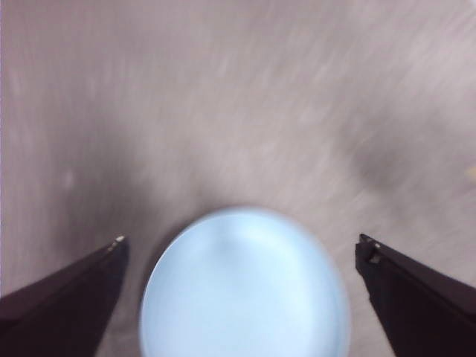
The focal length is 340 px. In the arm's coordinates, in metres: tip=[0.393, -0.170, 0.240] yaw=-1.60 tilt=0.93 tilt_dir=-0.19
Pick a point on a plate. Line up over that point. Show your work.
Plate: pixel (245, 286)
Spot straight below the gripper: (193, 330)
Gap right in the image ≈ 0.051 m
Gap up in the image ≈ 0.043 m
Image right, in the arm's axes = (cos(yaw), sin(yaw)) = (cos(-1.60), sin(-1.60)) = (-0.029, -1.000)
Image up, in the arm's axes = (-sin(yaw), cos(yaw)) = (1.000, -0.029)
Move = gap right × image right + gap up × image up = 0.051 × (-0.029, -1.000) + 0.043 × (1.000, -0.029) = (0.042, -0.052) m
Target = tip + move = (0.393, -0.170) + (0.042, -0.052) = (0.435, -0.222) m
Length of the move = √(0.042² + (-0.052)²) = 0.067 m
Lined up already (within 0.02 m)? 0.067 ≥ 0.02, so no
